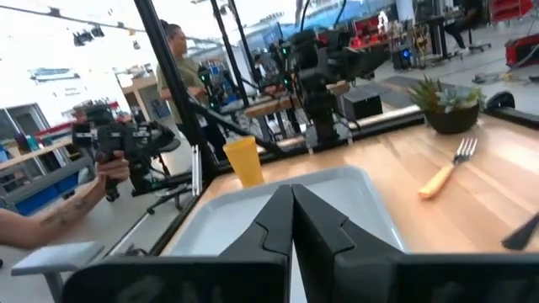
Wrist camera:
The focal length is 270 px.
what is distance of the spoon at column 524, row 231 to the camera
31.3 cm
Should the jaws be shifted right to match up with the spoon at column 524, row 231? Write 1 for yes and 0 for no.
1
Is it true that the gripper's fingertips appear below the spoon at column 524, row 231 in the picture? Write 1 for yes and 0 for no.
0
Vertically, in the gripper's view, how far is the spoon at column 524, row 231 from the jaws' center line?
Down 14.1 cm
